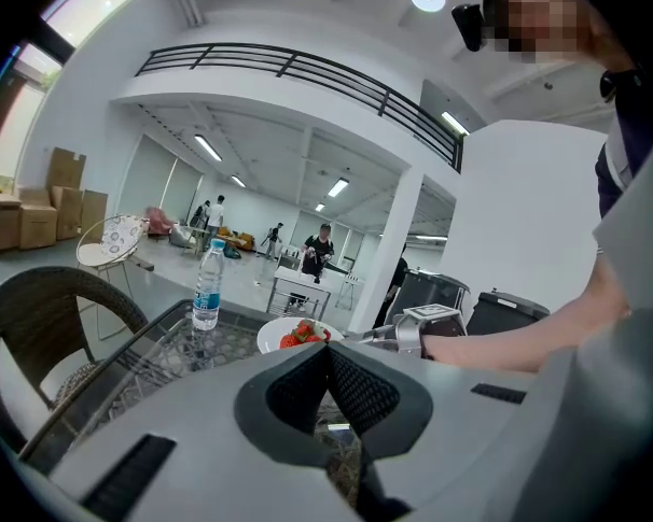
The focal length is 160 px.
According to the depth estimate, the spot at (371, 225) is 4.66 m from the camera.
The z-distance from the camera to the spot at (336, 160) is 2.69 m.
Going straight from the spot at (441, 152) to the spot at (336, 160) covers 1.77 m.
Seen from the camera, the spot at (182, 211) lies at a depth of 4.16 m.
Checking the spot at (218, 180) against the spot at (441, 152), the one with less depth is the spot at (441, 152).
